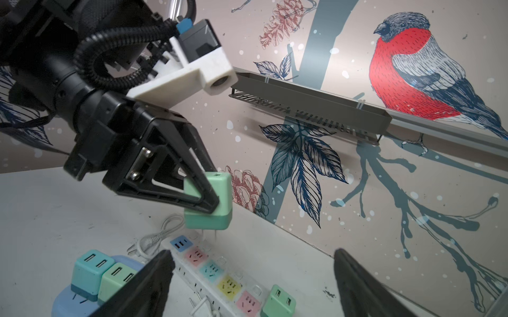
1. Does the power strip miss out on being the more distant of it and the teal plug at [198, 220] from the lens?
no
2. If the robot's rightward approach in the camera view was meant to end in line with the teal plug, which error did it make, overshot or stopped short?
overshot
3. If a gradient fades the image to black at its bottom edge, which of the teal plug or the power strip would be dimmed more?
the power strip
4. If the camera may only move in a straight line, which of the power strip or the teal plug is the longer trip to bump?
the power strip
5. Rotate this image 180 degrees: would the teal plug then appear higher than the power strip?
no
